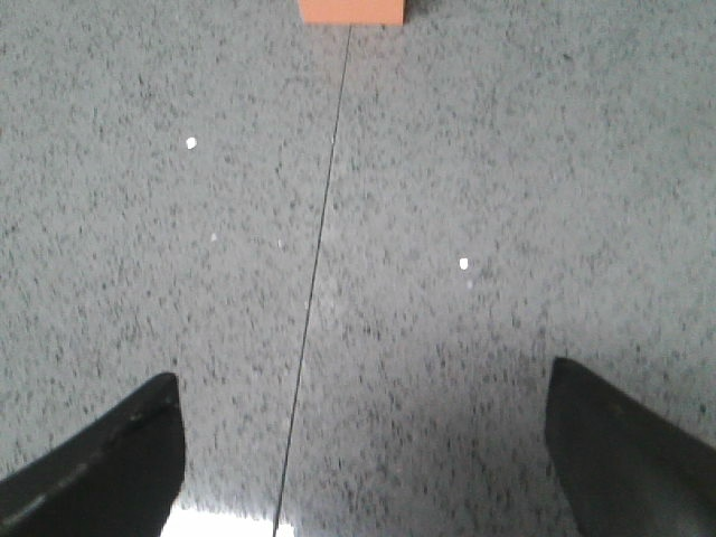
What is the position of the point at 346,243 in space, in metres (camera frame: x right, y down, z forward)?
(-0.004, -0.006, 0.278)

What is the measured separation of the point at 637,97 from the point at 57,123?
0.321 meters

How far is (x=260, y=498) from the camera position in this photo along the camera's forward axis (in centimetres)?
24.0

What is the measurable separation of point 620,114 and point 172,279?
0.807ft

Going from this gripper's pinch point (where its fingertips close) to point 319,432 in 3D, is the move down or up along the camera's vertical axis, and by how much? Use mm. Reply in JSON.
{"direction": "down", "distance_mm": 47}

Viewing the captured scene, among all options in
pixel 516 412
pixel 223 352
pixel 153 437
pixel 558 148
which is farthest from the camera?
pixel 558 148

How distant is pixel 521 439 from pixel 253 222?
0.165m

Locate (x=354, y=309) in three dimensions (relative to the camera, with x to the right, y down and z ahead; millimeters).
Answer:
(0, 26, 265)

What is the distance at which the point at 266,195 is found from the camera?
0.292m

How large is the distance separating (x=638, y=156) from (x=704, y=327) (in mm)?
89

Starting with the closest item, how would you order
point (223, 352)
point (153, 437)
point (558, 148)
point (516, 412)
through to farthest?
point (153, 437)
point (516, 412)
point (223, 352)
point (558, 148)

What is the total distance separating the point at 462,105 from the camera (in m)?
0.300

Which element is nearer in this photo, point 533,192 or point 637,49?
point 533,192

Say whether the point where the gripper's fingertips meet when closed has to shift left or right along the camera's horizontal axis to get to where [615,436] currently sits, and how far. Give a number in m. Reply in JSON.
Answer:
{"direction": "right", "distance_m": 0.038}

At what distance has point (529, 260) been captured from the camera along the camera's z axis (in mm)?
266

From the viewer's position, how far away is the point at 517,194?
0.915 feet

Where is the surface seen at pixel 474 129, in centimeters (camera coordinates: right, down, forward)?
(6.4, -6.7, 29.5)

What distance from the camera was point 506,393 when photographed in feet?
0.806

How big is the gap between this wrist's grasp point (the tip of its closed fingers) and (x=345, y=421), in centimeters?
13.8

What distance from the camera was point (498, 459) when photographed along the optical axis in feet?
0.778

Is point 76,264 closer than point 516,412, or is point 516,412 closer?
point 516,412

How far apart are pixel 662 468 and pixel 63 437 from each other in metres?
0.258

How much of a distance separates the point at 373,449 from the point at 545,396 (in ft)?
0.260

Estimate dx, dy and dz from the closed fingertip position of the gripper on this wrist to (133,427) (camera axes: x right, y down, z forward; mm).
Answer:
(-39, -3, -25)

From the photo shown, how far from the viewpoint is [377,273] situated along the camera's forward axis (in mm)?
270

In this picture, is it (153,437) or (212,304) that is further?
(212,304)

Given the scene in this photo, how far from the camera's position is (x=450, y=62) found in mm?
312
